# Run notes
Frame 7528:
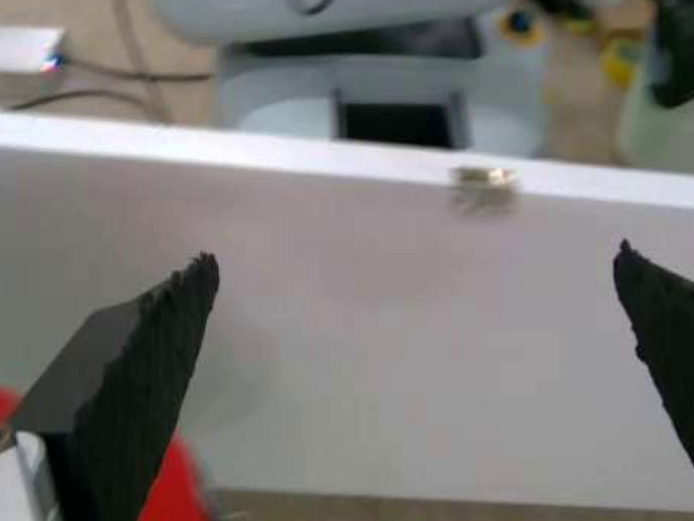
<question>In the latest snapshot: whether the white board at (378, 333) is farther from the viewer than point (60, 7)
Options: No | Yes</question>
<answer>No</answer>
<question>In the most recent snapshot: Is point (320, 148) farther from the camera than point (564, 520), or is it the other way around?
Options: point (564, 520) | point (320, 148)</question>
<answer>point (564, 520)</answer>
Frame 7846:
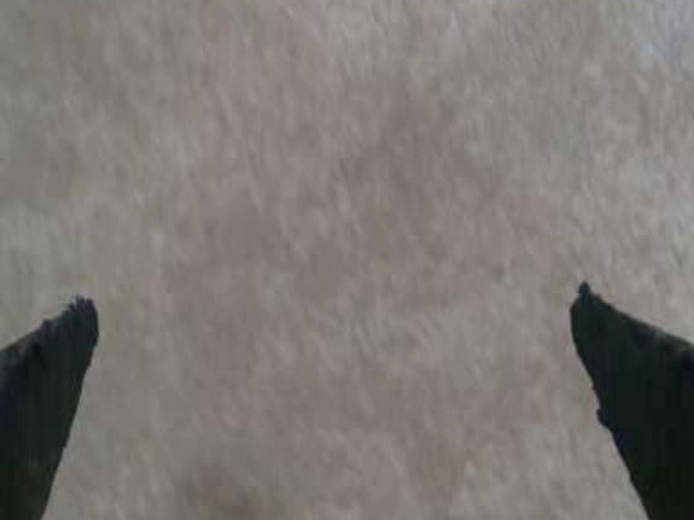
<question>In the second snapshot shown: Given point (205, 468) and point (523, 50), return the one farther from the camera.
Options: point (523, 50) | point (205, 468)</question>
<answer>point (523, 50)</answer>
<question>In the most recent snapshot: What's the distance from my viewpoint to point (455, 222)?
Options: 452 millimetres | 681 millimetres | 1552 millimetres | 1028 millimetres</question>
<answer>452 millimetres</answer>
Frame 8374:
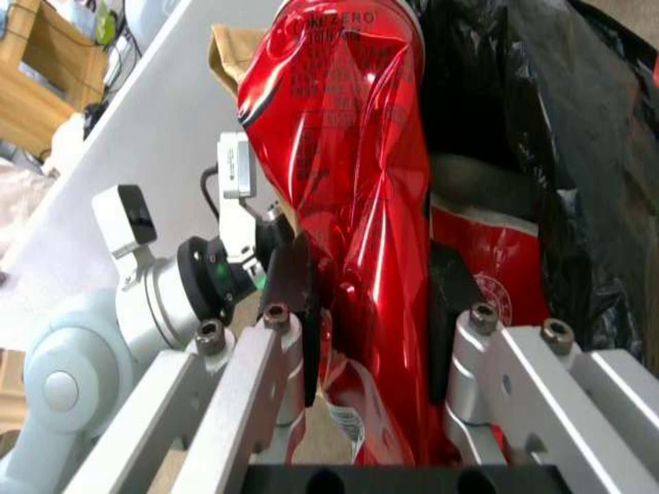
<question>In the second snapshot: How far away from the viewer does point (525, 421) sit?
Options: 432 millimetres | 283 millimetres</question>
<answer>432 millimetres</answer>
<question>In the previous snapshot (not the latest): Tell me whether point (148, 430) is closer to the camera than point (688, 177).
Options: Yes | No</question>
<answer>Yes</answer>
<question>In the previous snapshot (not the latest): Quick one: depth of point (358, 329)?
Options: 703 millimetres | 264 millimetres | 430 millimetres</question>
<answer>430 millimetres</answer>
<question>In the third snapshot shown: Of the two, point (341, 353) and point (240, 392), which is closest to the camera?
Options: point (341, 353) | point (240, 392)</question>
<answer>point (240, 392)</answer>
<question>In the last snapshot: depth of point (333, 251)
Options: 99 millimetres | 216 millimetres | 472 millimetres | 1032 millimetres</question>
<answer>99 millimetres</answer>
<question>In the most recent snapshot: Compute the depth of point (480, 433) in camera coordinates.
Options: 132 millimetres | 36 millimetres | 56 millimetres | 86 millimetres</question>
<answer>86 millimetres</answer>
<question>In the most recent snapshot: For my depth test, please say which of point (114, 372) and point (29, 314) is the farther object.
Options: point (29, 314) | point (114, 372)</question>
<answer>point (29, 314)</answer>
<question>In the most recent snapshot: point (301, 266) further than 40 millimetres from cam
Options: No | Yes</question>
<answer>Yes</answer>
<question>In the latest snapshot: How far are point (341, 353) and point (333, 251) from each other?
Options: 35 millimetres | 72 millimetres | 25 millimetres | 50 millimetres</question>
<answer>25 millimetres</answer>
